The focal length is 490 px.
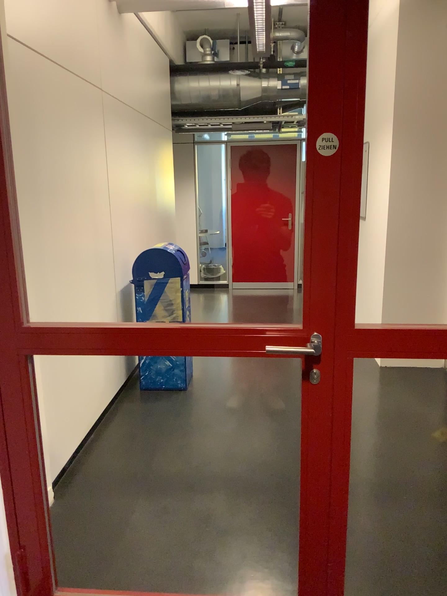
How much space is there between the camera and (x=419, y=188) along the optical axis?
385cm

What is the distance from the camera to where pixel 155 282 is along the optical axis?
3.65 metres

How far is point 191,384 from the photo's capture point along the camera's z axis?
388 cm

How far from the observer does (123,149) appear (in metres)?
3.81

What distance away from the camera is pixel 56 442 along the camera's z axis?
252 centimetres

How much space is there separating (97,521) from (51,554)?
48 centimetres

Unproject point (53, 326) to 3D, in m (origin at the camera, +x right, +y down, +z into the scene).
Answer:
(-0.54, 0.09, 1.56)

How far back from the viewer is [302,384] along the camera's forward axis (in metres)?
1.52

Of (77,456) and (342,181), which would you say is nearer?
(342,181)

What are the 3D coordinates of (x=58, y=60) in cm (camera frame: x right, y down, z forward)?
(-87, -123, 258)

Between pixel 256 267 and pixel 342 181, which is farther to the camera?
pixel 256 267

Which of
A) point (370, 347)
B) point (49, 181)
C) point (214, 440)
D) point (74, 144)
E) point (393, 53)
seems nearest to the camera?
point (370, 347)

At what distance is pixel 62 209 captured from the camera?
103 inches

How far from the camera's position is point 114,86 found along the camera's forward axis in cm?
354

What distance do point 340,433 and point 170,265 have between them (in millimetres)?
2318

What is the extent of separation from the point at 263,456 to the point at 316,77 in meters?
2.14

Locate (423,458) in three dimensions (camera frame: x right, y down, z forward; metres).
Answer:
(1.12, 0.91, 2.77)

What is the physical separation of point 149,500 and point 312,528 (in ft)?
3.52

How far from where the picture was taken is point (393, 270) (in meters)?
4.11

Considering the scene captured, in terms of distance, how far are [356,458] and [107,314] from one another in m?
1.86

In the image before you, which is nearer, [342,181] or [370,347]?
[342,181]

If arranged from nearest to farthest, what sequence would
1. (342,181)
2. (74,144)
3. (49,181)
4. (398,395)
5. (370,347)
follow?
(342,181) < (370,347) < (49,181) < (74,144) < (398,395)

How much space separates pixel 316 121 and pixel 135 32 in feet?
11.2
